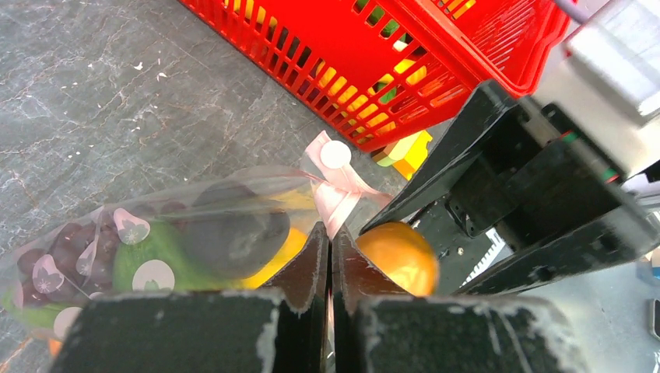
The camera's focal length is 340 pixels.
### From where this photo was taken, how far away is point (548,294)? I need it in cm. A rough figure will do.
55

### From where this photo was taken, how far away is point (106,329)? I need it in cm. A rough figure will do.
3

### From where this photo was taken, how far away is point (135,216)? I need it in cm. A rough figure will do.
34

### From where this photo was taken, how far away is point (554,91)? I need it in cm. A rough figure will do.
16

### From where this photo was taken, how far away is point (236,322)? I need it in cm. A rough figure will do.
3

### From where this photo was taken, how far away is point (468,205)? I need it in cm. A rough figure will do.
24

